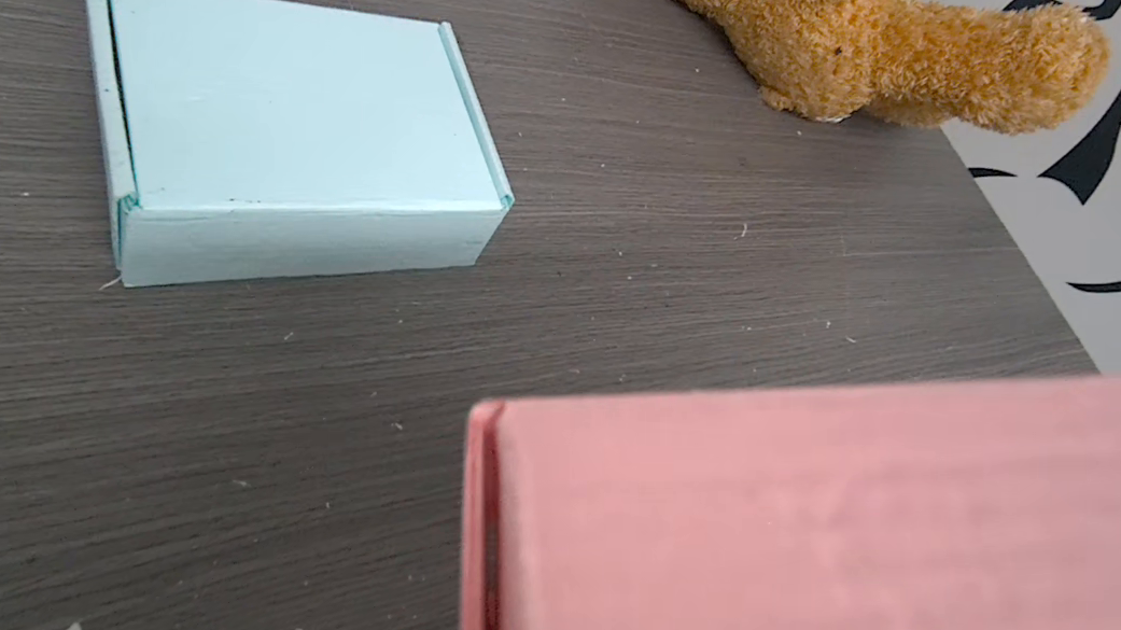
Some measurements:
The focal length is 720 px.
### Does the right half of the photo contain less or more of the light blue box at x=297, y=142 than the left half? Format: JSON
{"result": "less"}

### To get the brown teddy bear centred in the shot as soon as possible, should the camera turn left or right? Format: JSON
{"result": "right"}

